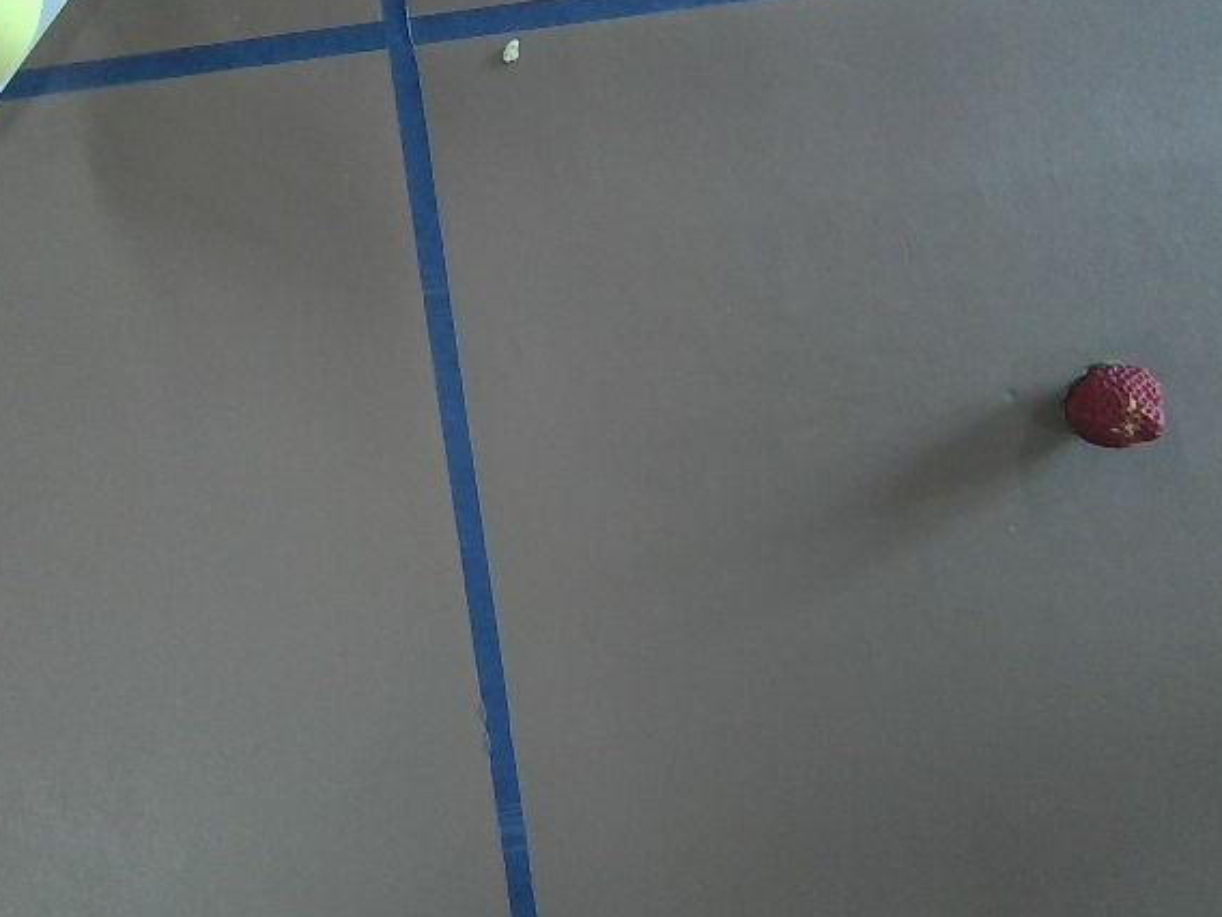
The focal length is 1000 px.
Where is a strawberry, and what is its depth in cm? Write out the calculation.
Pixel: (1111, 407)
Edges: (1114, 364), (1114, 446)
Span in pixels = 446 − 364 = 82 px
Actual span ≈ 2.9 cm
Depth = focal length × actual span ÷ span in pixels = 1000 × 2.9 ÷ 82 = 35.4 cm
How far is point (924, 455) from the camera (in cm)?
37.2
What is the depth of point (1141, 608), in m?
0.378
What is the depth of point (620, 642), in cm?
37.7
